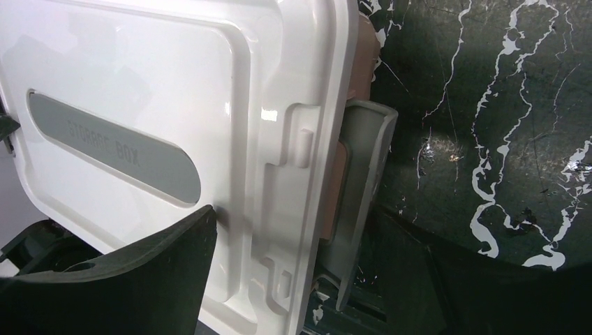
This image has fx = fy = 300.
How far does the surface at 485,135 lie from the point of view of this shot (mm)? Approx. 217 mm.
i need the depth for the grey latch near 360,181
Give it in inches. Approx. 5.0 in.
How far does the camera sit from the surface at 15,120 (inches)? Approx. 9.3 in.
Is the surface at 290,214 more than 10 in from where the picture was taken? No.
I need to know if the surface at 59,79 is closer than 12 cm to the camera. No.
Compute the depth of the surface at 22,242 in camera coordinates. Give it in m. Approx. 0.412 m.
